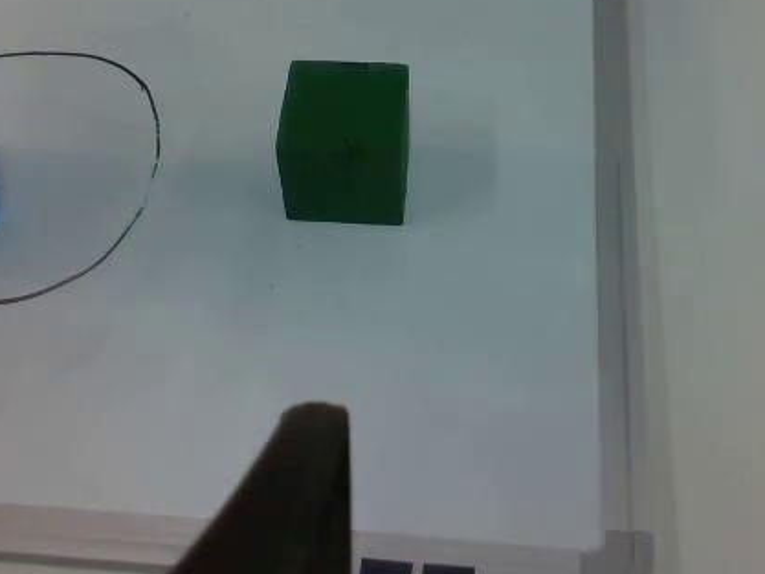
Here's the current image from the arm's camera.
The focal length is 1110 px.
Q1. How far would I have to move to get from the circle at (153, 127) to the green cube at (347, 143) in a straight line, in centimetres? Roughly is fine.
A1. about 12 centimetres

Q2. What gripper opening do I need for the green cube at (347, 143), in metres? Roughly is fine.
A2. about 0.05 metres

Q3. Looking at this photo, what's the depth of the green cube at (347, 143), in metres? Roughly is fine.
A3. about 0.42 metres

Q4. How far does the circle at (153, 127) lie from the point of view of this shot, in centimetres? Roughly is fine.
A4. about 51 centimetres

